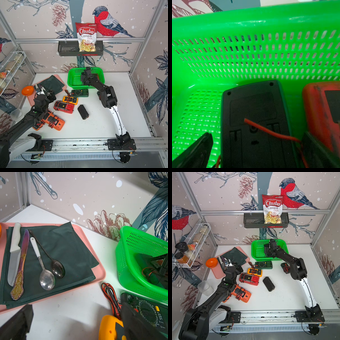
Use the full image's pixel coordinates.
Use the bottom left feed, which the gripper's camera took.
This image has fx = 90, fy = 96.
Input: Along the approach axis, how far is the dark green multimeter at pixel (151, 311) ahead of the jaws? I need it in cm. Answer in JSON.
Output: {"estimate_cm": 10.4}
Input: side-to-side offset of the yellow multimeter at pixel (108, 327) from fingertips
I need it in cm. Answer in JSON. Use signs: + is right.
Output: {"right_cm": 6.5}
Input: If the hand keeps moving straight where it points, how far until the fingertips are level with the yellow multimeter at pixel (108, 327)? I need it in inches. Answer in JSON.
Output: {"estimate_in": 1.8}
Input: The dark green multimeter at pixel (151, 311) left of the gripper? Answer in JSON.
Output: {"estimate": false}
